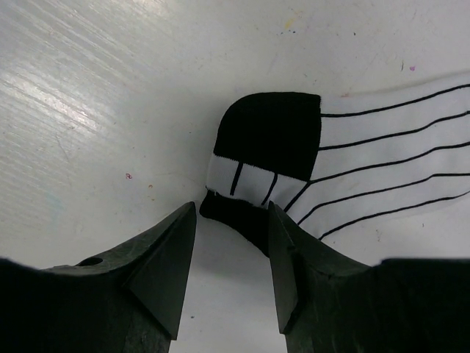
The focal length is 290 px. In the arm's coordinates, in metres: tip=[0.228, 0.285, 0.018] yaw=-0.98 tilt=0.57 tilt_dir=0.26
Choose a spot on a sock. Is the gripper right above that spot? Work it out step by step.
Sock: at (341, 162)
Going straight down, the gripper lands at: (228, 205)
Offset right in the picture: about 0.066 m
Offset up in the picture: about 0.018 m
Picture right, in the arm's axes = (cos(yaw), sin(yaw)) = (cos(-0.98), sin(-0.98)) = (0.557, -0.830)
Picture up, in the arm's axes = (-sin(yaw), cos(yaw)) = (0.830, 0.557)
Move = offset right * picture right + offset up * picture up = 0.066 * (0.557, -0.830) + 0.018 * (0.830, 0.557) = (0.052, -0.045) m
Target = tip + move = (0.228, 0.285) + (0.052, -0.045) = (0.280, 0.240) m
Distance to move = sqrt(0.052^2 + (-0.045)^2) = 0.069 m
Lined up (within 0.02 m)? 0.069 >= 0.02, so no
